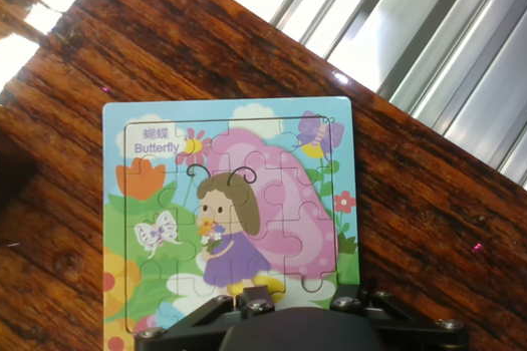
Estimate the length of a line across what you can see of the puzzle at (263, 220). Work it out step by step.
Real span ~ 14.8 cm
Edge pixels: (104, 226), (356, 218)
Span in pixels = sqrt((356 - 104)**2 + (226 - 218)**2) = 252 px
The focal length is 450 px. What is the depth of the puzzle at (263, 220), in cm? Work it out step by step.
Distance = focal length * real span / span in pixels = 450 * 14.8 / 252 = 26.4 cm
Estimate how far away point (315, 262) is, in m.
0.266
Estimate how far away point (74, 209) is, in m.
0.271
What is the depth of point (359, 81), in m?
0.283
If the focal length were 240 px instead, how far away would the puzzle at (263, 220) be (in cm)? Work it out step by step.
Distance = focal length * real span / span in pixels = 240 * 14.8 / 252 = 14.1 cm
